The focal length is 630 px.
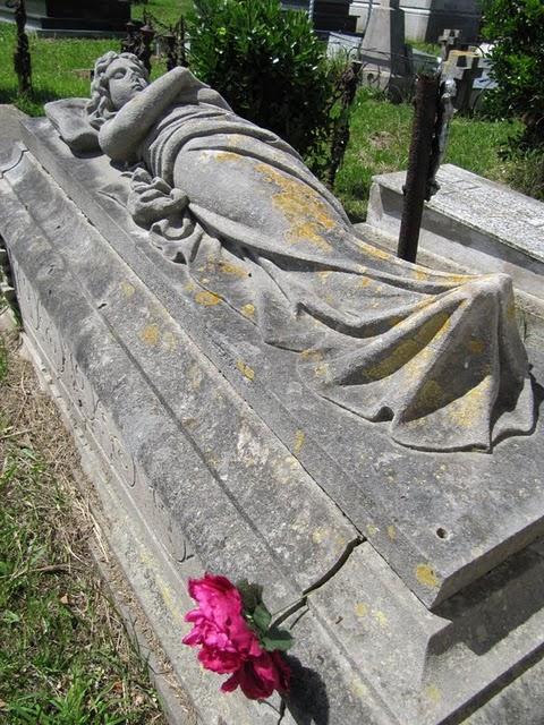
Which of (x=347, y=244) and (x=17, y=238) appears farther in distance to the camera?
(x=17, y=238)

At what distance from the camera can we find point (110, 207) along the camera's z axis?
2.71m

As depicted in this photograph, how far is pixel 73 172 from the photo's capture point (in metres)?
3.00

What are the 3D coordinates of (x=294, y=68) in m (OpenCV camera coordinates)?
(0.17, -2.21, 4.75)

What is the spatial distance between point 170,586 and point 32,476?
1018 mm

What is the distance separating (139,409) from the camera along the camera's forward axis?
83.7 inches

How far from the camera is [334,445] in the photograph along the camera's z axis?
1.66m

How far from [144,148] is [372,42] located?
953cm

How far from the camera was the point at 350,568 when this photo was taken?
1549 millimetres

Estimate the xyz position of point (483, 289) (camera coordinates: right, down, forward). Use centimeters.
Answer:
(56, -19, 167)

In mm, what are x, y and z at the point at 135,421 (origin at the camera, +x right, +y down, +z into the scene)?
(-455, 198, 2100)

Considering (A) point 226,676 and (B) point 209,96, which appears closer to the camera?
(A) point 226,676

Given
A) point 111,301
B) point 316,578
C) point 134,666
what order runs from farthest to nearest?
point 111,301 → point 134,666 → point 316,578

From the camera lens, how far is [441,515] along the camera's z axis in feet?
4.90

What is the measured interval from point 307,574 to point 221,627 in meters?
0.31

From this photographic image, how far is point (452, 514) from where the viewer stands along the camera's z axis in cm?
150

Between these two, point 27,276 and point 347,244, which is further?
point 27,276

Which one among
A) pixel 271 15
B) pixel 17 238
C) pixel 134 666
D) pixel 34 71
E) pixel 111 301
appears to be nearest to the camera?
pixel 134 666

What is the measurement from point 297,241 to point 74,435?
1.44 meters

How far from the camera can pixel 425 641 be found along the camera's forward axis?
1.38 meters

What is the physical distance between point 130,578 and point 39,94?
6.87 meters

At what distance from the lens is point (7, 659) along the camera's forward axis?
6.81ft

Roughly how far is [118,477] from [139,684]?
2.43 ft
